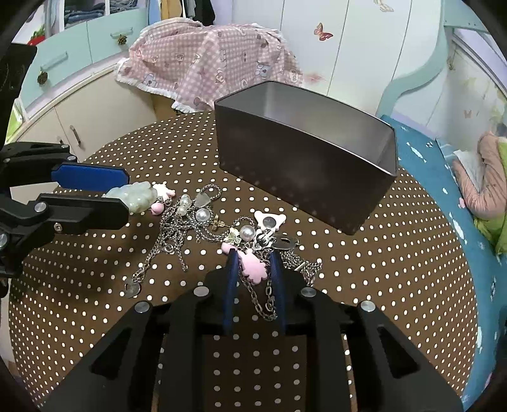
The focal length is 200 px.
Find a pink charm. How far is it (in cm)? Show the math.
Pixel: (254, 268)
Opposite edges: (249, 249), (257, 284)
Size in pixels = sqrt((257 - 249)^2 + (284 - 249)^2) = 36 px
Physical size ≈ 2.4 cm
Depth = focal length * physical size / size in pixels = 200 * 2.4 / 36 = 13.3 cm
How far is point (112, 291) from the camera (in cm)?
10.6
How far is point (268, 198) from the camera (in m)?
0.17
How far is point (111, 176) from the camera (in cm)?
10.3
